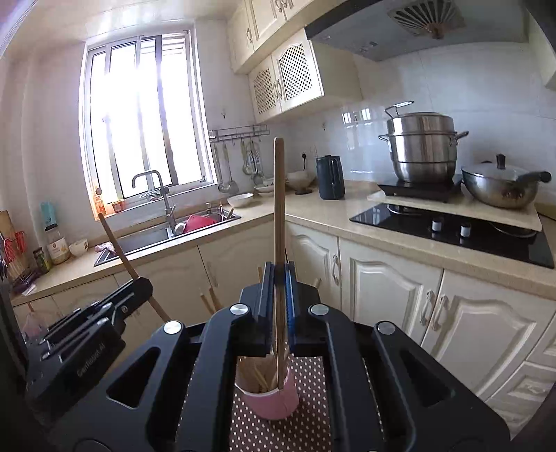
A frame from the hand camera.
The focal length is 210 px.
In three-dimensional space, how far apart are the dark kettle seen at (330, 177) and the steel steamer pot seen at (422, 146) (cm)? Close to 56 cm.
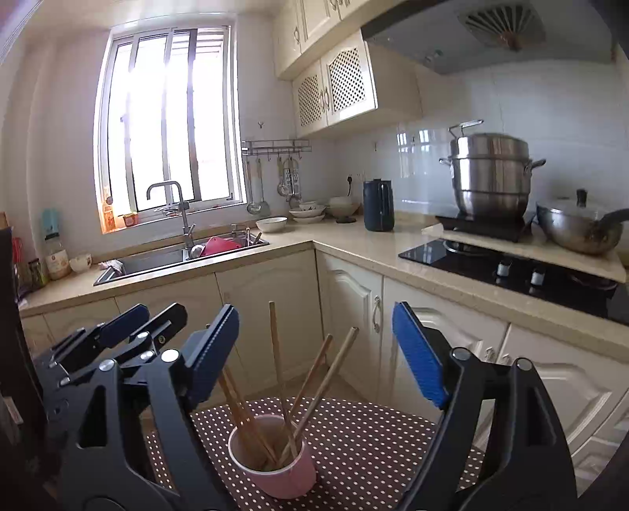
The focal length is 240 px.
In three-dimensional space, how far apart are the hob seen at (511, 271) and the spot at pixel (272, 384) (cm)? Close to 115 cm.
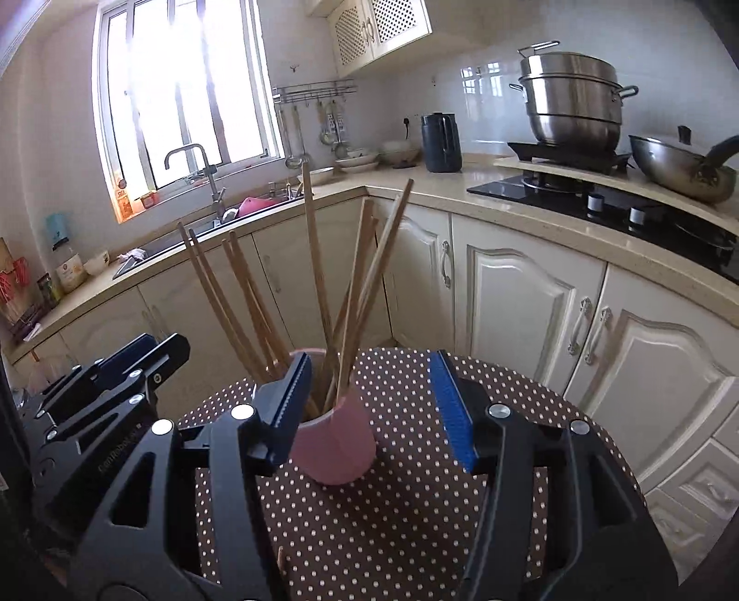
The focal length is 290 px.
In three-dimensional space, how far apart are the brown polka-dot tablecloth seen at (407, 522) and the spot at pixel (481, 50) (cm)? Close to 144 cm.
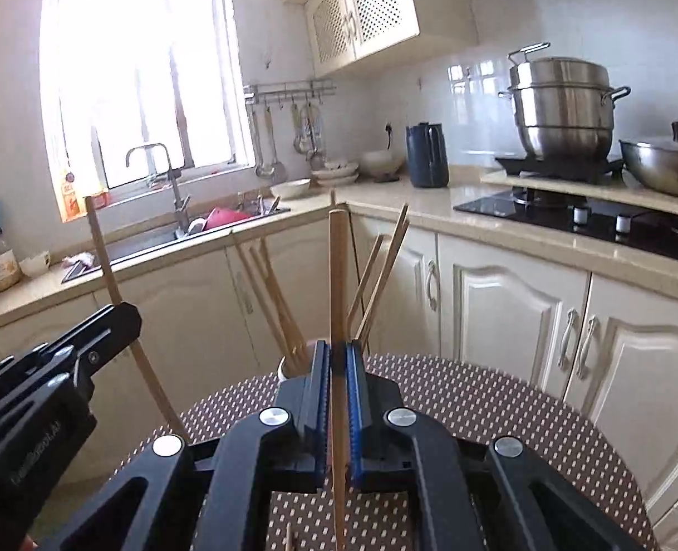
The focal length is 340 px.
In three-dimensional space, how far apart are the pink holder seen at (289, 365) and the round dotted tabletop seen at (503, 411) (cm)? Close to 25 cm.
